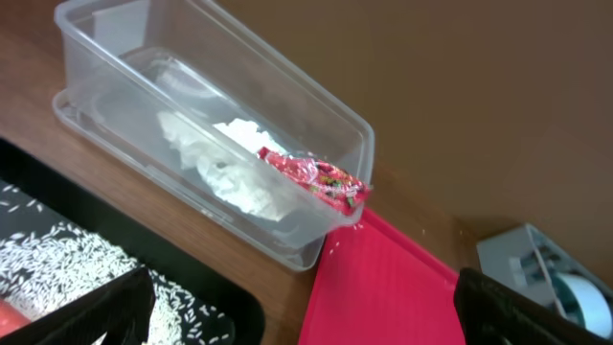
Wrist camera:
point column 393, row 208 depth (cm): 53.9
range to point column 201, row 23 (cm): 39.2
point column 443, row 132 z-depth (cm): 54.5
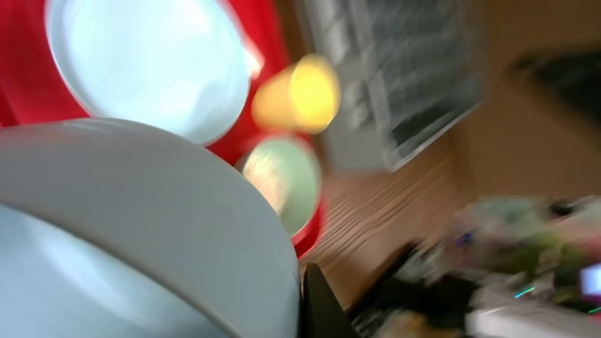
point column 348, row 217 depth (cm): 50.2
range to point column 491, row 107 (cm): 78.4
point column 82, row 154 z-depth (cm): 6.1
